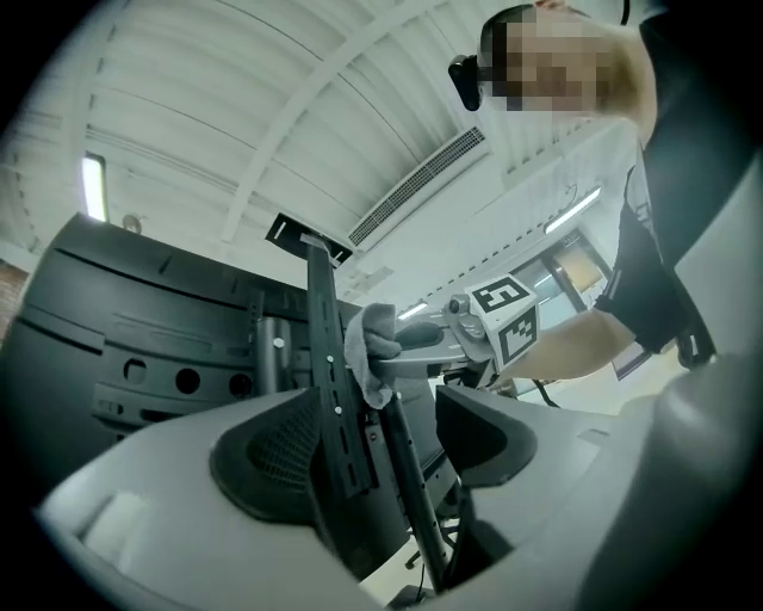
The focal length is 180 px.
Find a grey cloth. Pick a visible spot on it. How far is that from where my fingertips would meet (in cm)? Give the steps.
Where the fingertips would meet: at (392, 385), depth ≈ 11.0 cm
Grey cloth: at (370, 338), depth ≈ 18.1 cm
Ahead = object depth − fingertip depth = 18.1 − 11.0 = 7.1 cm
Right of the fingertips ≈ -1.9 cm
Down from the fingertips ≈ -1.7 cm
Total distance = √(ahead² + right² + down²) = √(7.1² + (-1.9)² + (-1.7)²) = 7.5 cm
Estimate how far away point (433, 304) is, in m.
3.793
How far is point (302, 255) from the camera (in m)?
0.535
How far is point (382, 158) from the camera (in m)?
1.216
